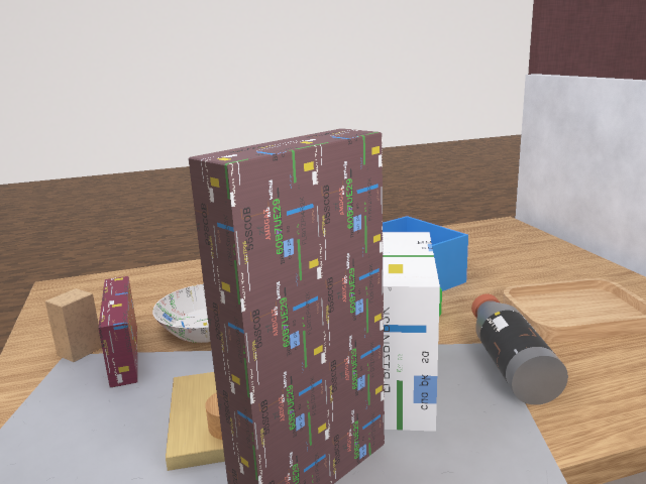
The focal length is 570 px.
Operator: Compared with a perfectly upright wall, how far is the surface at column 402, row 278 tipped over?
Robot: 90 degrees
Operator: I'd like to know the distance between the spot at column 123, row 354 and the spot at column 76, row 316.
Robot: 8.6 cm
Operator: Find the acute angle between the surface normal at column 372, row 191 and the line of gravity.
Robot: 90 degrees
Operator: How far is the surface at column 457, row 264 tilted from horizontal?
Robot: 90 degrees
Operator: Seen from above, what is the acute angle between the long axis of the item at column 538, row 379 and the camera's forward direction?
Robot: 2 degrees
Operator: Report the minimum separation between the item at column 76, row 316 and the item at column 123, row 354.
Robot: 1.0 cm
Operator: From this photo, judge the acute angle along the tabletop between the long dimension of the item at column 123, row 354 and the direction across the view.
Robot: 73 degrees
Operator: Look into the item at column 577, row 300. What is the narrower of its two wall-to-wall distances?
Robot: 9.6 cm
